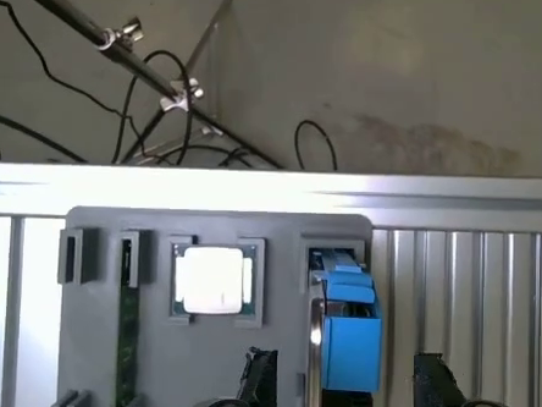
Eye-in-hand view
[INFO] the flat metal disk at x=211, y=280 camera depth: 12.3 inches.
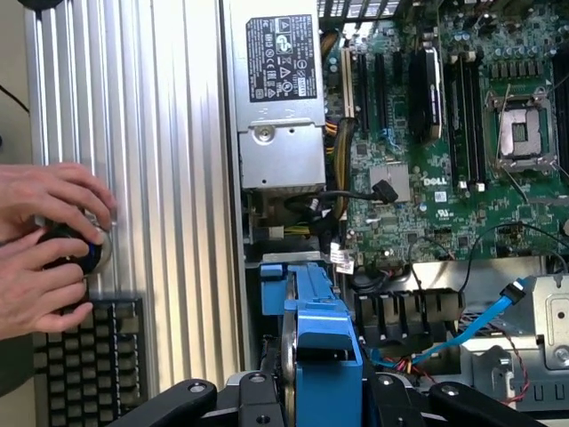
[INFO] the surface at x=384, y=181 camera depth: 13.7 inches.
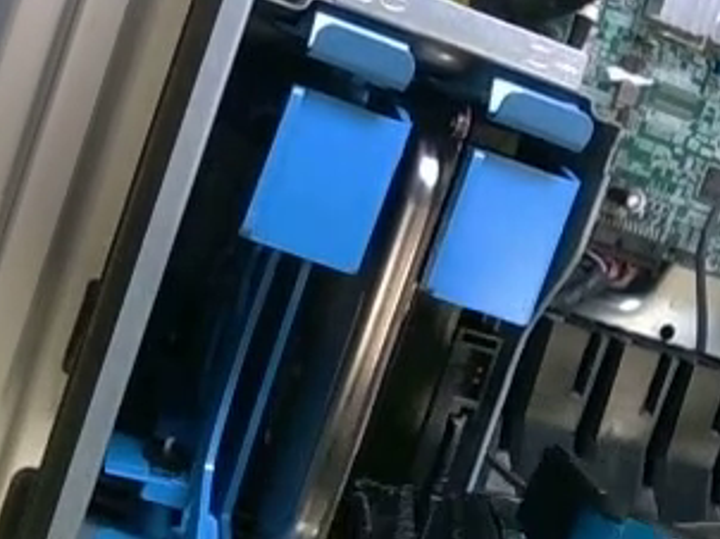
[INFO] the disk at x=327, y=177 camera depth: 6.0 inches.
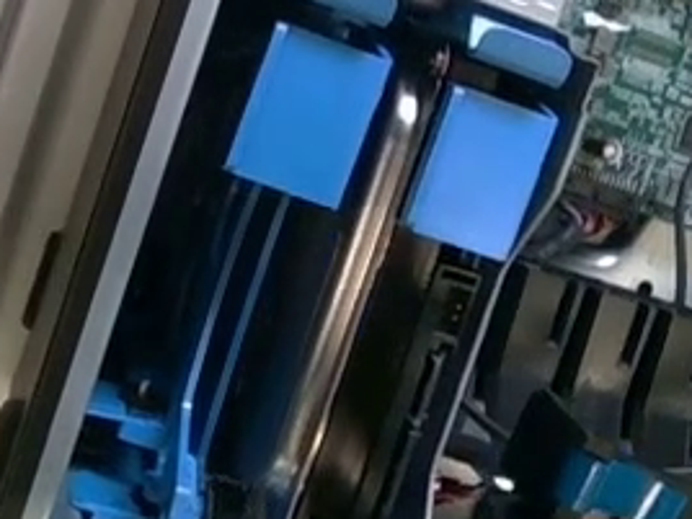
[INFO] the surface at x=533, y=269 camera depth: 9.9 inches.
